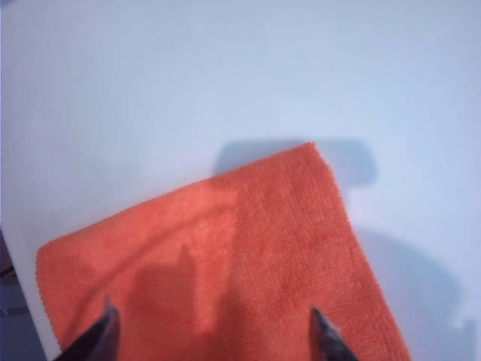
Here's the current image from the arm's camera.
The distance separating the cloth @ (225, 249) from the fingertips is 77 mm.
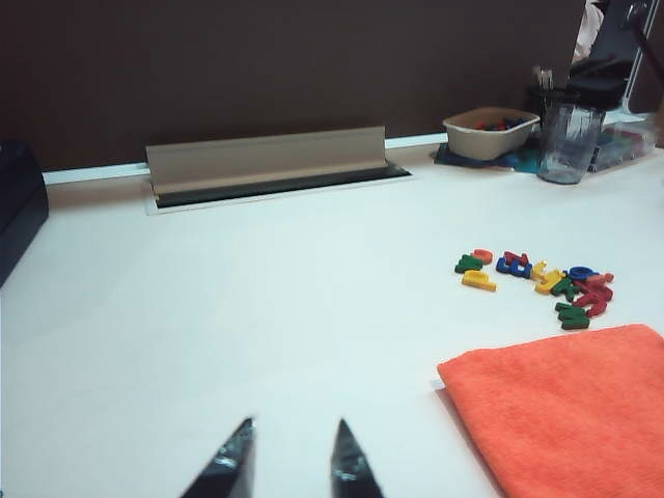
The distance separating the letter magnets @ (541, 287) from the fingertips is 402 mm.
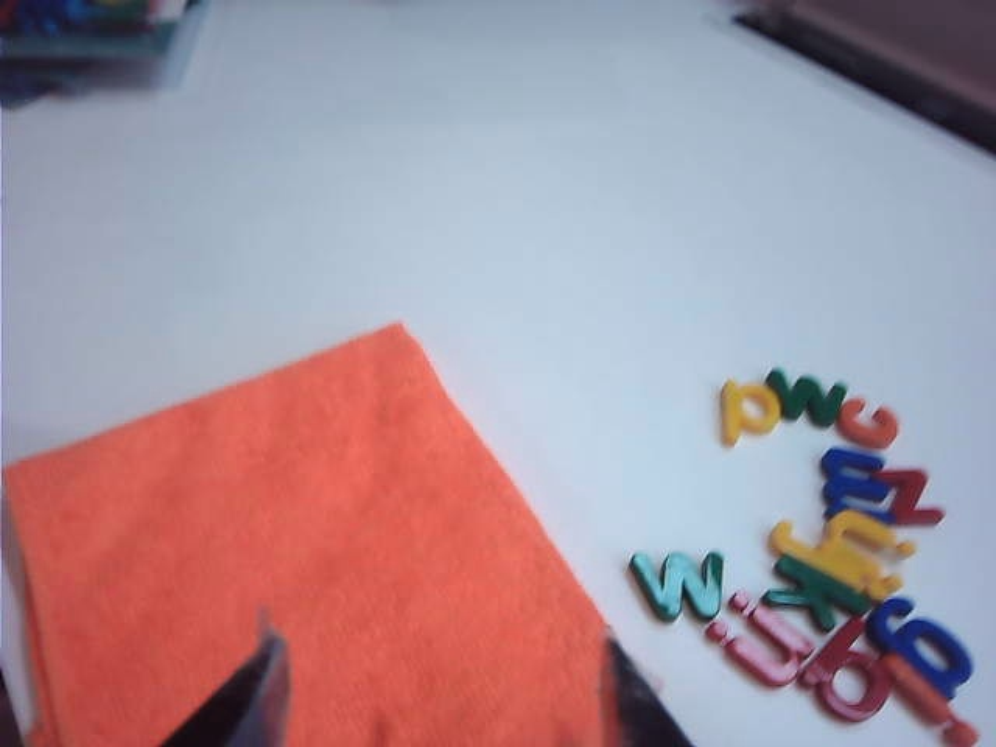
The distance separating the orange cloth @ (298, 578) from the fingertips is 148 mm.
